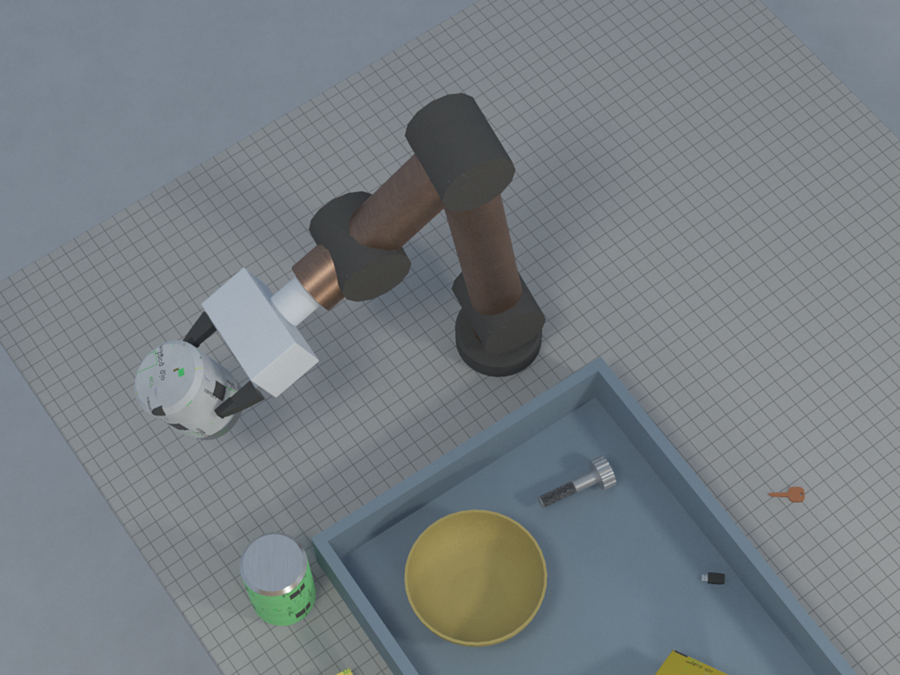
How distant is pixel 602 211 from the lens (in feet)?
7.477

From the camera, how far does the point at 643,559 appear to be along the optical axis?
81.10 inches

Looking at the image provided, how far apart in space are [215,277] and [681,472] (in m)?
0.639

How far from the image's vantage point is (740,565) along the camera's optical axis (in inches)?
79.43

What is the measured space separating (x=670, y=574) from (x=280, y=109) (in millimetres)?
1419

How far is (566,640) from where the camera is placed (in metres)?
2.019

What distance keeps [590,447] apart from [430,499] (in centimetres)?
20.0

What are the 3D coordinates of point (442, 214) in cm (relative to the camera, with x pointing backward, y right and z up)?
(-228.3, -1.0, 15.6)

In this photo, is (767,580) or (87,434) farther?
(87,434)

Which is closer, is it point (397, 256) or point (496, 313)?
point (397, 256)

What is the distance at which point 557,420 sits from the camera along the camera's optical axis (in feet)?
7.023

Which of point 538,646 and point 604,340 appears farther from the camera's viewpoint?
point 604,340

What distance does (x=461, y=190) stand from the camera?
1.770m

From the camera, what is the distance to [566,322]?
2.207 m

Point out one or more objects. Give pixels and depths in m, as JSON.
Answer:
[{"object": "bowl", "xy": [475, 577], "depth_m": 2.051}, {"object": "bolt", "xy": [587, 480], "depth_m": 2.079}]

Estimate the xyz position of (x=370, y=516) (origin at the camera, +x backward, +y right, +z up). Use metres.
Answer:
(-2.023, -0.089, -0.201)

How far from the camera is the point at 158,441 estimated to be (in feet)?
7.048

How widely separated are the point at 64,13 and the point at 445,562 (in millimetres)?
1650
